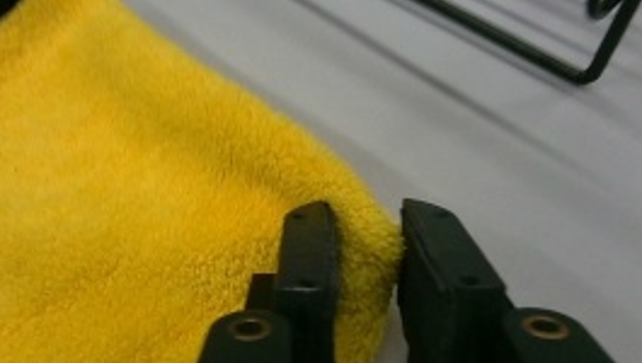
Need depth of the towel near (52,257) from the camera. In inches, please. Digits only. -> 4.3
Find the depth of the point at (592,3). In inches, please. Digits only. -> 6.7
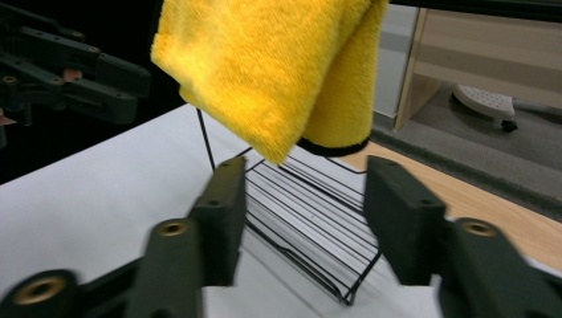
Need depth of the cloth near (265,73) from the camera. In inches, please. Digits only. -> 5.4
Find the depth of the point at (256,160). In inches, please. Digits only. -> 17.9
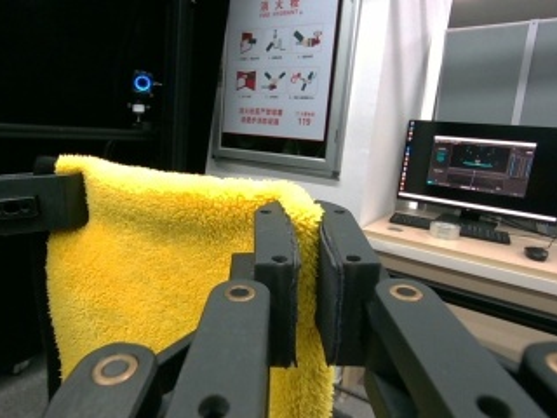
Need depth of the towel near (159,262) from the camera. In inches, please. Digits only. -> 6.1
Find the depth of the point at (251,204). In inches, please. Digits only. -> 4.9
